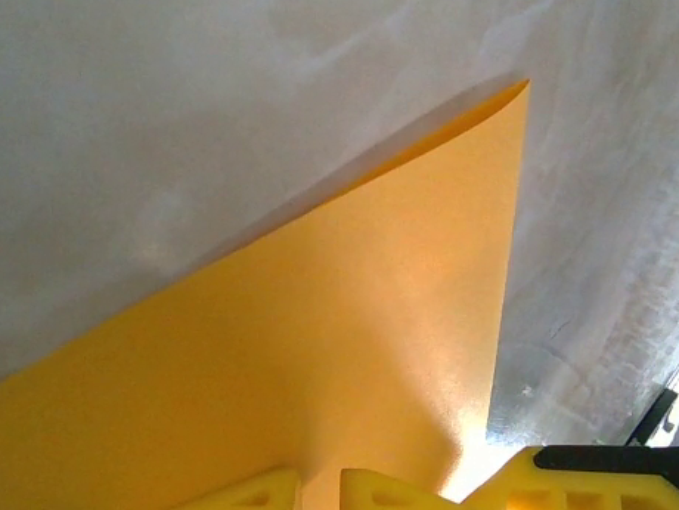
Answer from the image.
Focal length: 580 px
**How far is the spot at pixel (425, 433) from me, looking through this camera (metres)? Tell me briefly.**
The camera is 0.127 m from the spot at pixel (425, 433).

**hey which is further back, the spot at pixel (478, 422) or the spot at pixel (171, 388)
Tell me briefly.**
The spot at pixel (478, 422).

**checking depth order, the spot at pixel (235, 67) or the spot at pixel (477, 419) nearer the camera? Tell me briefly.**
The spot at pixel (235, 67) is nearer the lens.

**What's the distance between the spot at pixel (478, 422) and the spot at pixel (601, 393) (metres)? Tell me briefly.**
approx 0.148 m

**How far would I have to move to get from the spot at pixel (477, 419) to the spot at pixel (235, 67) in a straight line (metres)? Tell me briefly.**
0.119 m

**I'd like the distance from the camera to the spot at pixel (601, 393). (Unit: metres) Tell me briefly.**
Its depth is about 0.270 m.

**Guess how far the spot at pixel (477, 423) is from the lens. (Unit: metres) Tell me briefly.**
Roughly 0.150 m.

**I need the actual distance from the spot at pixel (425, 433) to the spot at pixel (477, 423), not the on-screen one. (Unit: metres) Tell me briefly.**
It comes to 0.029 m.

